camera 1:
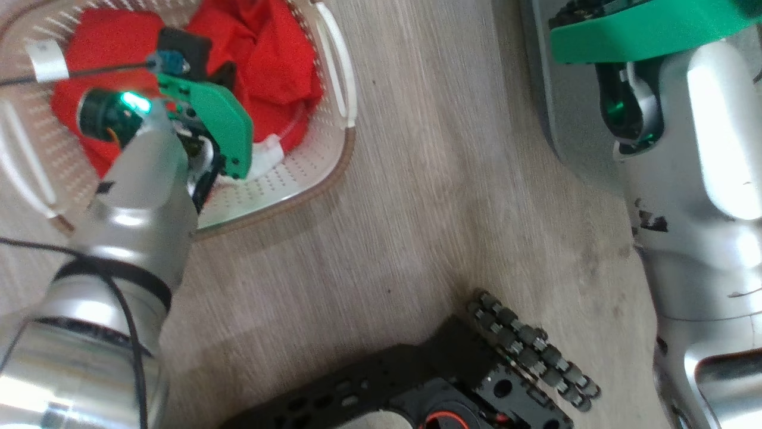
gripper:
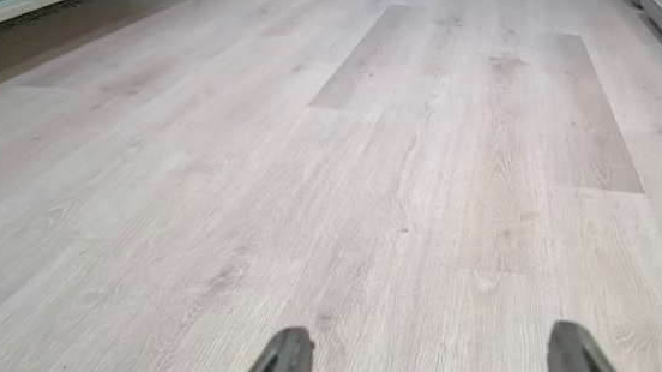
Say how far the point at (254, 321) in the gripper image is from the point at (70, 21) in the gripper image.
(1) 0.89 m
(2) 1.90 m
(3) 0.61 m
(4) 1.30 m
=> 2
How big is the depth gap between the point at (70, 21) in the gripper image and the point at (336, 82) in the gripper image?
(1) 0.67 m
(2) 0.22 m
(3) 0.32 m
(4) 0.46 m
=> 1
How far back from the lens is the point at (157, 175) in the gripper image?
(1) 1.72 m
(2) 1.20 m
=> 2
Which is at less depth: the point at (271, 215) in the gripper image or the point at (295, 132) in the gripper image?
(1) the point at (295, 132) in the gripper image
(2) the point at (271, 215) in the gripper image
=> 2
